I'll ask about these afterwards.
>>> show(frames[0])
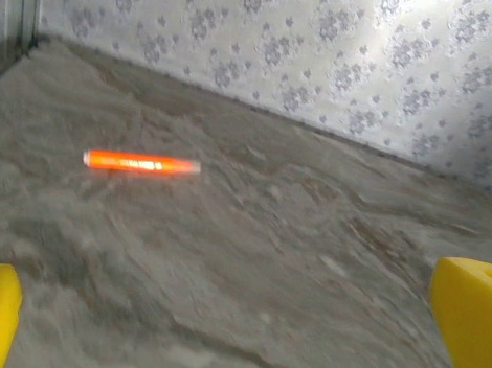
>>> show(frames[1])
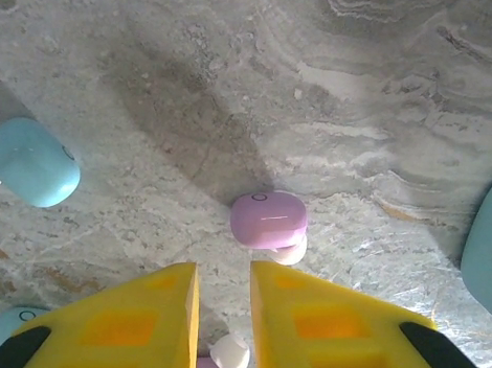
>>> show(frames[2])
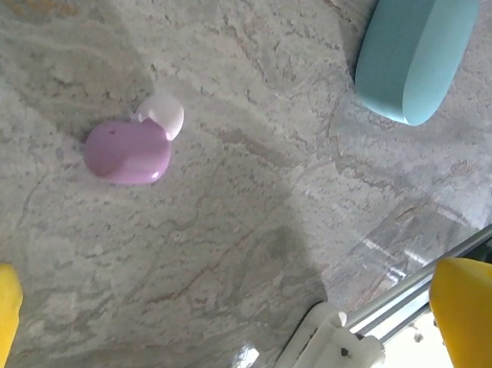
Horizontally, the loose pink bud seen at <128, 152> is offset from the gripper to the left.
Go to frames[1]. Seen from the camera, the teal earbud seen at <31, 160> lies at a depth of 86 mm.
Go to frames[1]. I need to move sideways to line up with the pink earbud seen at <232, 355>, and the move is 4 mm right.
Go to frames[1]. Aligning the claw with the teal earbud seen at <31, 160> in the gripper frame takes 40 mm left and 29 mm up.
